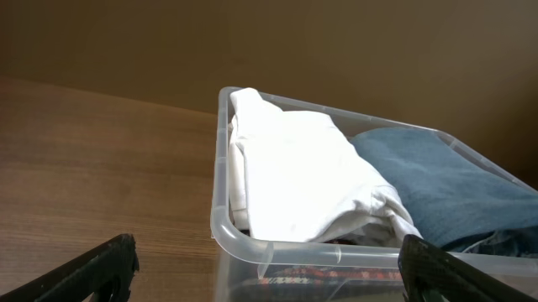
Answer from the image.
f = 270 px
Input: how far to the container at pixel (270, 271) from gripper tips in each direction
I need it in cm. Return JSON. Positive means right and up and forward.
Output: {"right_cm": 0.1, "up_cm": -6.8, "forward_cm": 4.8}
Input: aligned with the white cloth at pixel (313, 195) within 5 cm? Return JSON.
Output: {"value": false}
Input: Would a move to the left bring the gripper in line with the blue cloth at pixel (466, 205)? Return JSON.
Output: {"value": false}
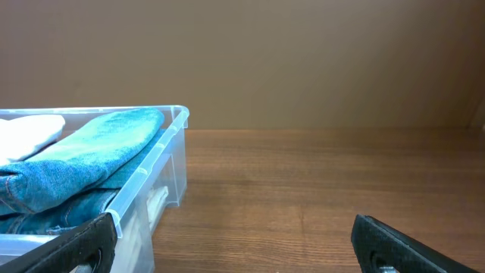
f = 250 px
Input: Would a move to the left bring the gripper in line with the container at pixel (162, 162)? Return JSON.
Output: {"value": true}
